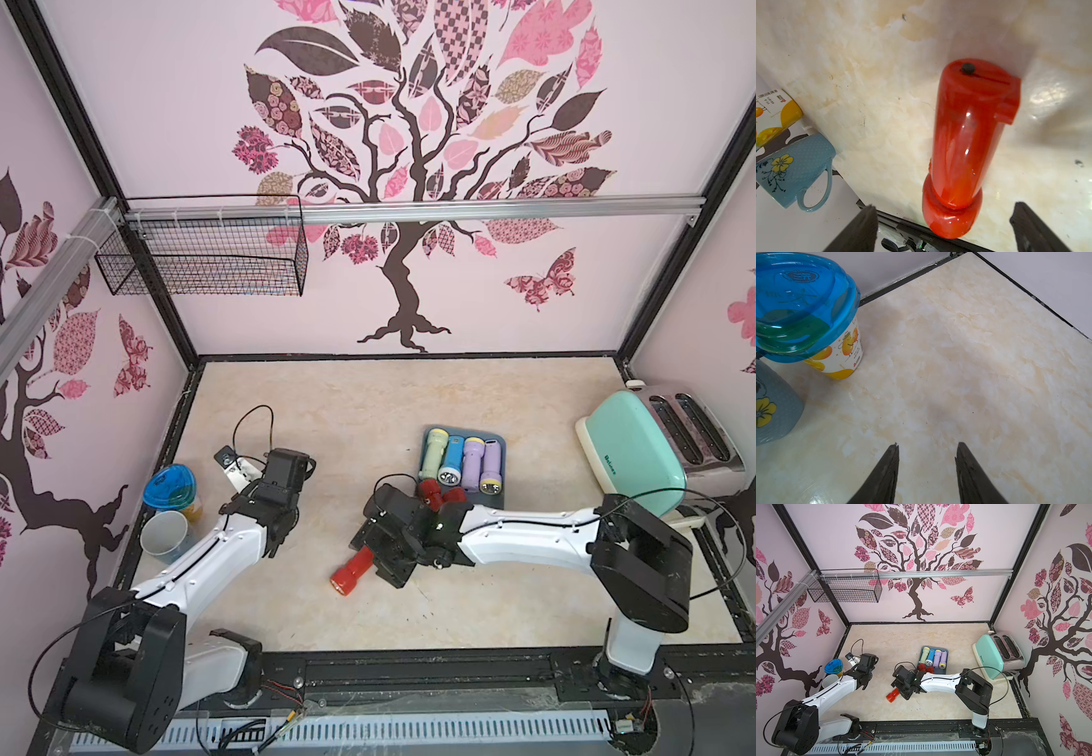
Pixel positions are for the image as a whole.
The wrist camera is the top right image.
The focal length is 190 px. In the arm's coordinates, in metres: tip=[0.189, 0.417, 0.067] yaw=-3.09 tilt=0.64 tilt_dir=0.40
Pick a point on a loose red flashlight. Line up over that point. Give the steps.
Loose red flashlight: pixel (966, 144)
Where the gripper would land: (959, 197)
Gap right in the picture ~ -0.001 m
Gap up in the picture ~ 0.035 m
Picture right, in the arm's axes = (cos(yaw), sin(yaw)) = (cos(-3.09), sin(-3.09)) = (-0.999, -0.052)
Picture up, in the arm's axes = (-sin(yaw), cos(yaw)) = (0.052, -0.999)
Move = gap right * picture right + gap up * picture up = -0.001 * (-0.999, -0.052) + 0.035 * (0.052, -0.999) = (0.003, -0.035) m
Target = tip + move = (0.189, 0.417) + (0.003, -0.035) = (0.192, 0.382) m
Length of the move = sqrt(0.003**2 + (-0.035)**2) = 0.035 m
Lined up before moving (within 0.02 m)? 0.035 >= 0.02, so no
